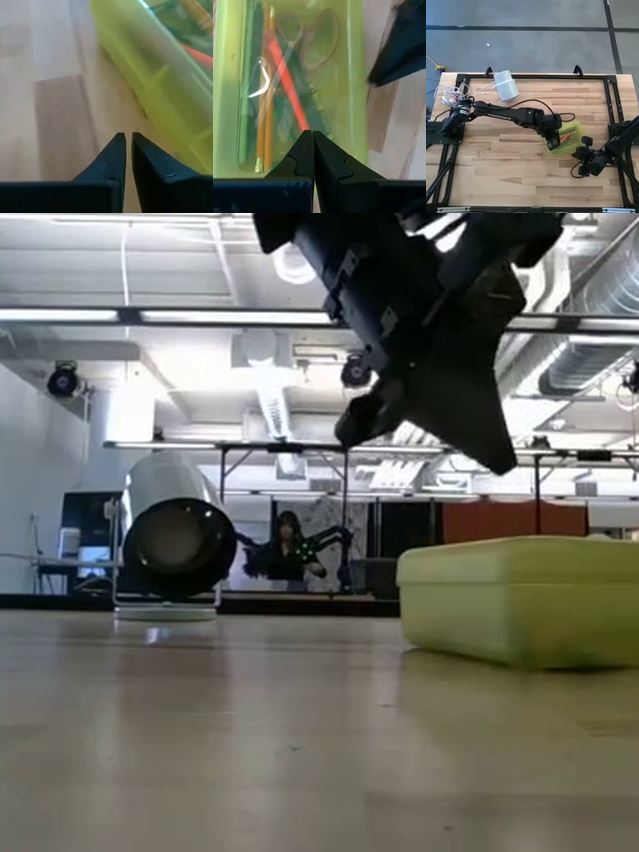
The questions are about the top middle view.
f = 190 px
In this image, the depth of the spot at pixel <231, 118> is roughly 18.0 centimeters.
In this image, the depth of the red pen at <287, 83> is roughly 21.0 centimeters.
Along the camera's viewing axis, the spot at pixel <377, 146> is 25.2 centimeters out.
In camera coordinates, the spot at pixel <241, 78> has a depth of 18.9 centimeters.
The distance between the lens and the spot at pixel <280, 132> is 19.8 centimeters.
The distance between the lens and the spot at pixel <308, 78> is 22.1 centimeters.
